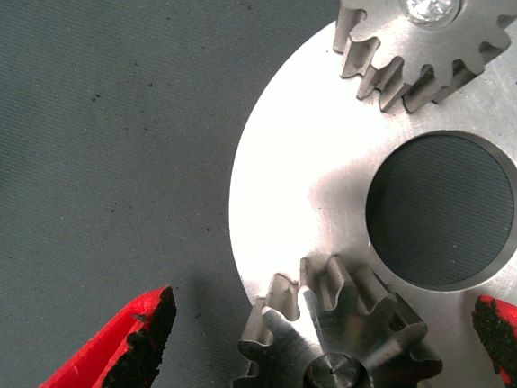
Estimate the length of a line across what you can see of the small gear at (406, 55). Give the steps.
Real span ≈ 3.8 cm
Edges: (343, 55), (498, 55)
Apparent span = 498 − 343 = 155 px
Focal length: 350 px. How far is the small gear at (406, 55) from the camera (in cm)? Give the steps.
Depth = focal length × real span ÷ apparent span = 350 × 3.8 ÷ 155 = 8.6 cm
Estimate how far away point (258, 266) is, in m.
0.12
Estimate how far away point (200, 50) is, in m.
0.12
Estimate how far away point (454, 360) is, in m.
0.12
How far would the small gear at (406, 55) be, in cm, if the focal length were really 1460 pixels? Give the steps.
Depth = focal length × real span ÷ apparent span = 1460 × 3.8 ÷ 155 = 35.8 cm
